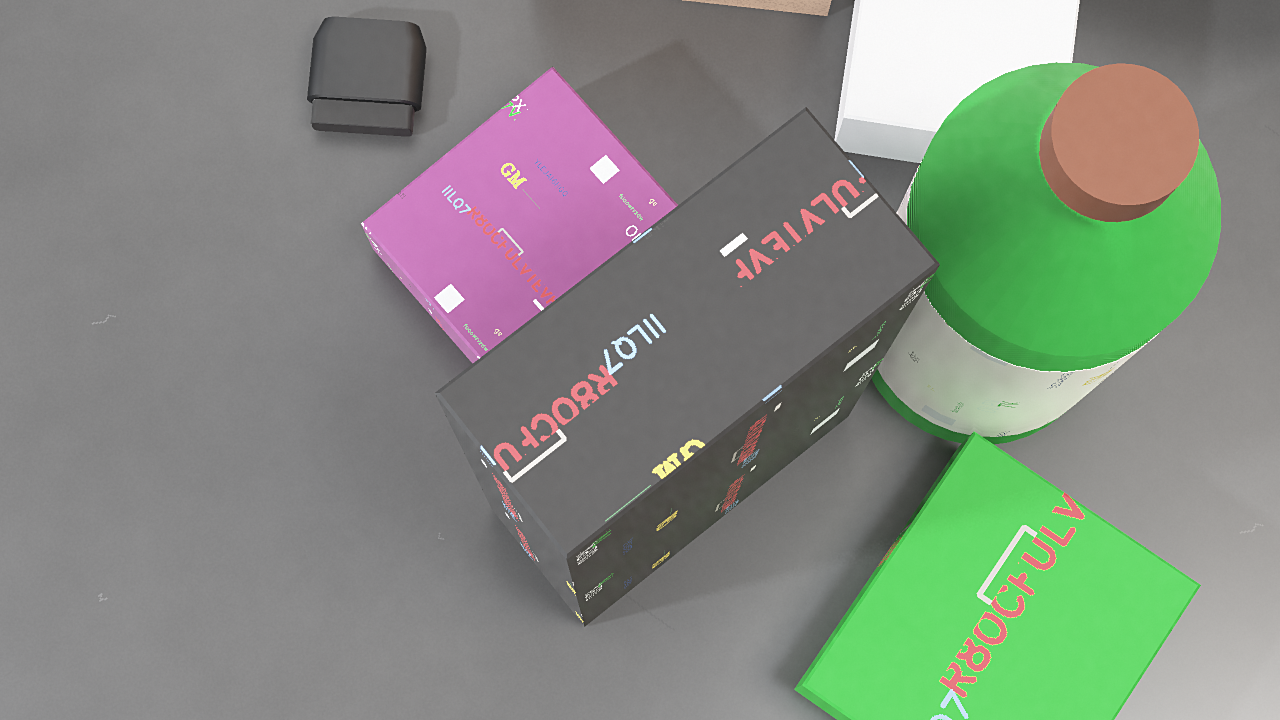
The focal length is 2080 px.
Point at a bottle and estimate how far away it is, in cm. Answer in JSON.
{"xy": [1049, 245], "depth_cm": 44.6}
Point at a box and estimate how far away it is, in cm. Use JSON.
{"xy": [689, 365], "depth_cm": 41.2}
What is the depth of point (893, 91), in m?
0.578
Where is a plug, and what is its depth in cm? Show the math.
Pixel: (366, 76)
Opposite edges: (362, 133), (370, 19)
Apparent span = √((370 − 362)² + (133 − 19)²) = 114 px
Physical span ≈ 3.4 cm
Depth = focal length × physical span ÷ apparent span = 2080 × 3.4 ÷ 114 = 62.0 cm
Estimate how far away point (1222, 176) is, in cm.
60.7
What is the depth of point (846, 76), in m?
0.596
